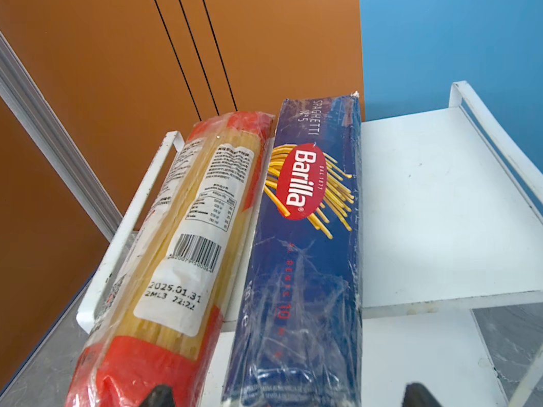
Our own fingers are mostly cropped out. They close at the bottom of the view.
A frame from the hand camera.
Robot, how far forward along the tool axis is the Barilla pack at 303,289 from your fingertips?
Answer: ~0.069 meters
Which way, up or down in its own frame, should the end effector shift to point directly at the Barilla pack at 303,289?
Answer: down
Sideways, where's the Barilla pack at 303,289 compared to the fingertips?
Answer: 0.006 meters to the right
